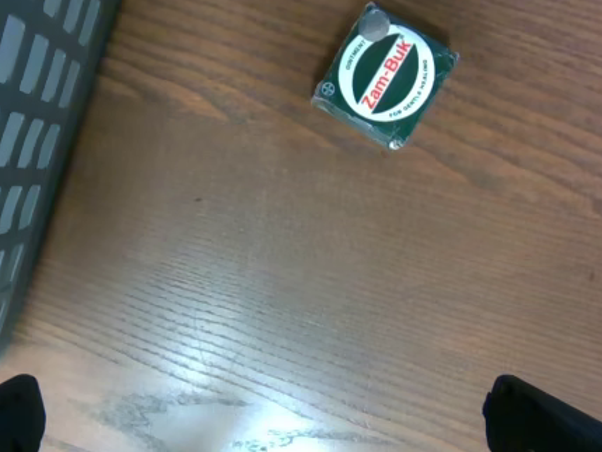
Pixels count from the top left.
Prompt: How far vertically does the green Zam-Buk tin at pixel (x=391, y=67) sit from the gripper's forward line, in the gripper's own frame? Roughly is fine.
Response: Up by 5 cm

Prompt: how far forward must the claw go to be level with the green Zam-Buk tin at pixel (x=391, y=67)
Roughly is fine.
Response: Approx. 21 cm

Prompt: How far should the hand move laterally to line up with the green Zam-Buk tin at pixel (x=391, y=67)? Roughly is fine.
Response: Right by 8 cm

